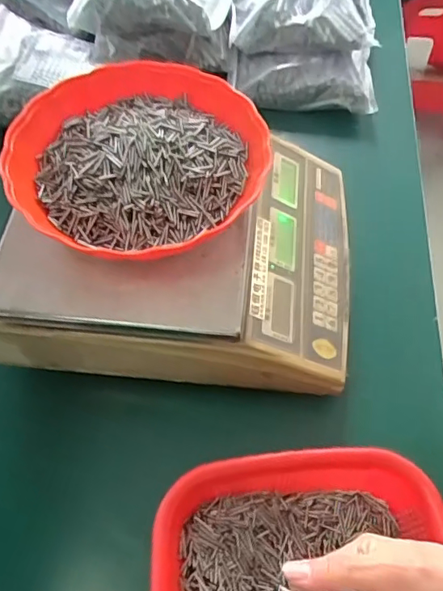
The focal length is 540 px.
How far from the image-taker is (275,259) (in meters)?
0.48

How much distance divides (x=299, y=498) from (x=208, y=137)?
1.009 ft

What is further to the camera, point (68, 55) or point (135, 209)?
point (68, 55)

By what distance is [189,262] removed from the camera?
1.444 ft

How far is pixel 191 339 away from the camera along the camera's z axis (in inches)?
16.33

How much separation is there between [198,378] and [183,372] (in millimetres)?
15

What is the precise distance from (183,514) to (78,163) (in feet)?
0.94

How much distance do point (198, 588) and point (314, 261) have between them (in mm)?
292

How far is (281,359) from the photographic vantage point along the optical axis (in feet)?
1.42

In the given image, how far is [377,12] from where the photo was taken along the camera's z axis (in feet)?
2.44

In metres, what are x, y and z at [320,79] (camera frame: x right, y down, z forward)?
(0.118, -0.256, 0.646)

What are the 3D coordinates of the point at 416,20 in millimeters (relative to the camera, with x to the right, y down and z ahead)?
(584, -821, 1627)

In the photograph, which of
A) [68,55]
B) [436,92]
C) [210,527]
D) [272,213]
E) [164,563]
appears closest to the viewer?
[164,563]

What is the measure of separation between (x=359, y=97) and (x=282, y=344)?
36.3cm

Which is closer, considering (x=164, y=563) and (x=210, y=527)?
(x=164, y=563)

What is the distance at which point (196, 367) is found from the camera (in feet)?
1.47

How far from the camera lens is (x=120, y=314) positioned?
0.41 metres

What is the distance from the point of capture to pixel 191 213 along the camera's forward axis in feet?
1.44

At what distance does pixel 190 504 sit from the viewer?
1.247 ft

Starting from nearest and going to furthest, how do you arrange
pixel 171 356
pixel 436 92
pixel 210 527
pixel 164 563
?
pixel 164 563
pixel 210 527
pixel 171 356
pixel 436 92

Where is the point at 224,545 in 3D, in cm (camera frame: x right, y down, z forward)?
(0.2, 18.7, 39.4)

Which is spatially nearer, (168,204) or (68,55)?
(168,204)

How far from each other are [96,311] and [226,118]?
20.7 cm
